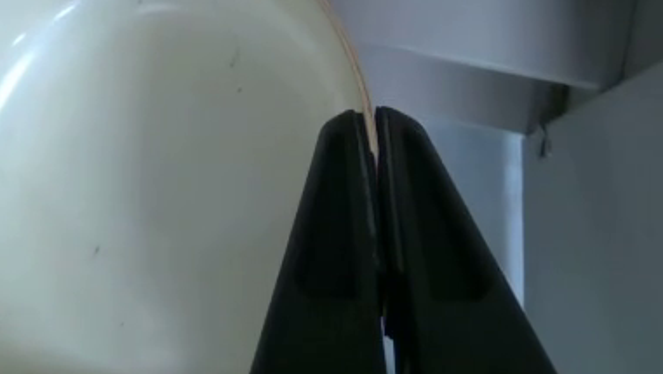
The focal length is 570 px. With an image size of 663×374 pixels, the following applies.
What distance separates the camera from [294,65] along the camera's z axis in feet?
0.52

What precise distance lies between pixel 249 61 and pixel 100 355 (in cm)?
9.9

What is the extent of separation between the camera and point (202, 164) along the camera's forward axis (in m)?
0.17

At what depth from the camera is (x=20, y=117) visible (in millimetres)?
175

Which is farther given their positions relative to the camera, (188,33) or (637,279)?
(637,279)

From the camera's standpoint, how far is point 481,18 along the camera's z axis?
21.40 inches

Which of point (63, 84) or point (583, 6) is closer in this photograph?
point (63, 84)

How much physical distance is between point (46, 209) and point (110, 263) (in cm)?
2.6

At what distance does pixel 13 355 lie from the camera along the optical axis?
0.17 meters

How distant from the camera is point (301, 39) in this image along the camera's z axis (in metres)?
0.16

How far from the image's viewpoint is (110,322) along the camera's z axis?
0.18 meters

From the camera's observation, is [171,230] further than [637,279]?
No

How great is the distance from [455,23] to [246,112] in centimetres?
43.1

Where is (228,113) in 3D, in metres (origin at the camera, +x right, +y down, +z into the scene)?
(-0.030, -0.022, 0.167)

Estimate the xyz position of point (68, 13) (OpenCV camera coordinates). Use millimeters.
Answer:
(-81, -53, 171)

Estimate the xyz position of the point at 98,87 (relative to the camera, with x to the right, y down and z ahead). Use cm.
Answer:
(-7.2, -3.1, 17.4)

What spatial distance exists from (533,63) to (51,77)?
46.2cm

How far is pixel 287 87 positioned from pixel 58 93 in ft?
0.24

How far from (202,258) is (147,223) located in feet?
0.07

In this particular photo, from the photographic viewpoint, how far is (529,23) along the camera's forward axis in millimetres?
537

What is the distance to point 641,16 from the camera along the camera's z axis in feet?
1.66
